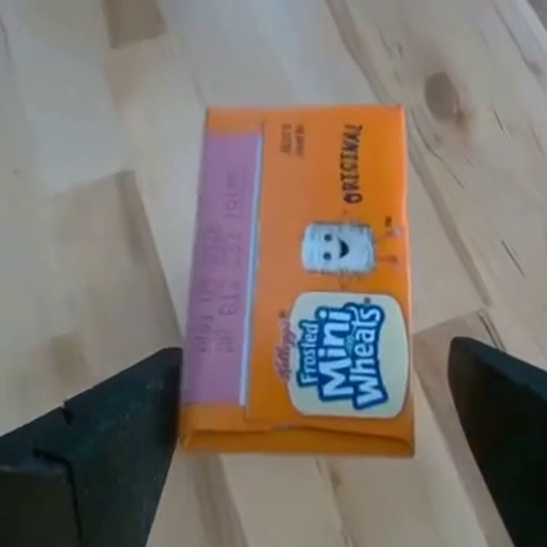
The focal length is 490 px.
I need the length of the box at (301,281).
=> Physically, the box at (301,281) is about 6.9 cm in length.
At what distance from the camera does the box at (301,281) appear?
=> The camera sees the box at (301,281) at a depth of 9.4 cm.
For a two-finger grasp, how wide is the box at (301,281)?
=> The real width of the box at (301,281) is roughly 4.2 cm.
